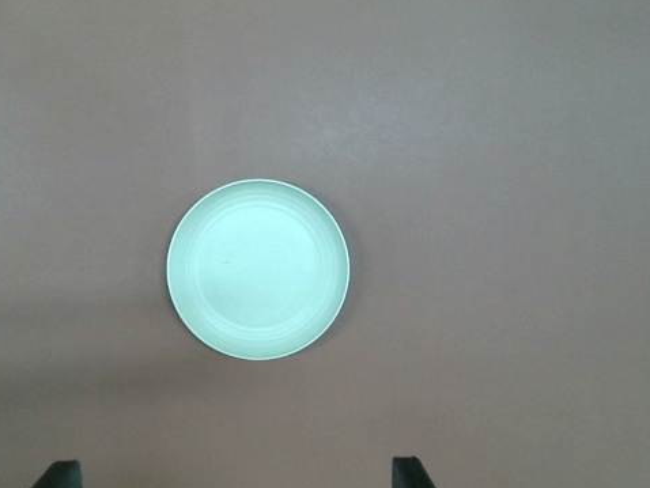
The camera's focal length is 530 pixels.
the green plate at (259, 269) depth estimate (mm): 668
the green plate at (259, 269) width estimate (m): 0.23
